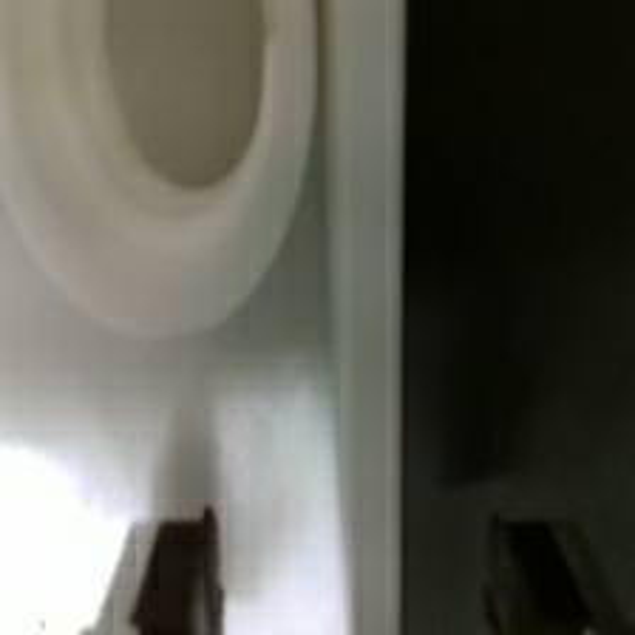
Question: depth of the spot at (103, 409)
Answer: 4.1in

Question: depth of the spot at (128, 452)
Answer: 4.2in

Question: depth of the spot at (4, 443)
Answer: 4.1in

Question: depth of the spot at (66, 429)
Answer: 4.1in

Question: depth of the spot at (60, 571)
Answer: 4.4in

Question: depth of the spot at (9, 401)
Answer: 4.0in

